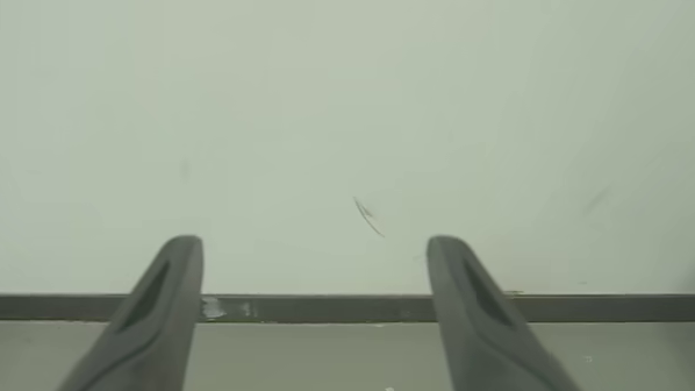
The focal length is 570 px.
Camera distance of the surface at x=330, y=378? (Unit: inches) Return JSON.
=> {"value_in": 26.5}
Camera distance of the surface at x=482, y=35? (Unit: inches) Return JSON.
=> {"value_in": 21.2}
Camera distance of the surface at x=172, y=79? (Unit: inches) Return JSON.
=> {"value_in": 22.4}
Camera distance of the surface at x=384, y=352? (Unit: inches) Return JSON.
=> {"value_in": 27.8}
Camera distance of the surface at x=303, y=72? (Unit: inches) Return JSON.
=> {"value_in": 22.1}
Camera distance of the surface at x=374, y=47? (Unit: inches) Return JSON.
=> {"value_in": 21.5}
